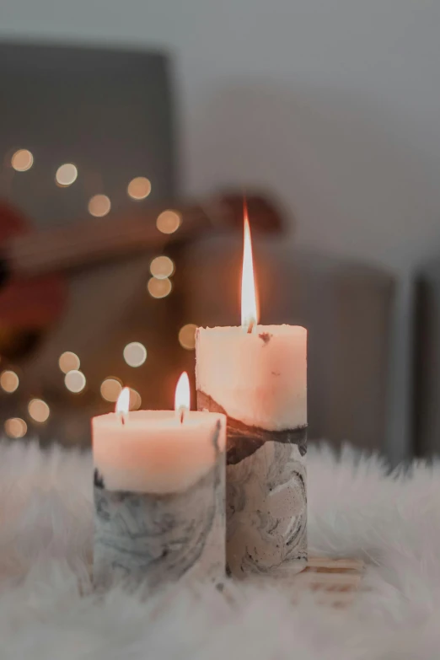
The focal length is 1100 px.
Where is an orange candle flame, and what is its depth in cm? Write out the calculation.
Location: (248, 280)
Opposite edges: (244, 202), (249, 330)
Span in the image = sqrt((249 - 244)**2 + (330 - 202)**2) = 128 px
Real span ~ 7.2 cm
Distance from the camera = focal length * real span / span in the image = 1100 * 7.2 / 128 = 61.9 cm
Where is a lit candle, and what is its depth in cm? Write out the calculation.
Location: (259, 432)
Opposite edges: (246, 212), (271, 574)
Span in the image = sqrt((271 - 246)**2 + (574 - 212)**2) = 363 px
Real span ~ 19.6 cm
Distance from the camera = focal length * real span / span in the image = 1100 * 19.6 / 363 = 59.4 cm
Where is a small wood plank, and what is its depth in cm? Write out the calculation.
Location: (331, 580)
Opposite edges: (295, 580), (362, 579)
Span in the image = sqrt((362 - 295)**2 + (580 - 579)**2) = 67 px
Real span ~ 3.5 cm
Distance from the camera = focal length * real span / span in the image = 1100 * 3.5 / 67 = 57.5 cm
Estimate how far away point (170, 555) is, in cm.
55.1
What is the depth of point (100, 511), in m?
0.56
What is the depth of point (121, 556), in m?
0.56
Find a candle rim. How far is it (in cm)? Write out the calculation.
Location: (158, 419)
Opposite edges: (92, 421), (225, 417)
Span in the image = sqrt((225 - 92)**2 + (421 - 417)**2) = 133 px
Real span ~ 7.0 cm
Distance from the camera = focal length * real span / span in the image = 1100 * 7.0 / 133 = 57.9 cm
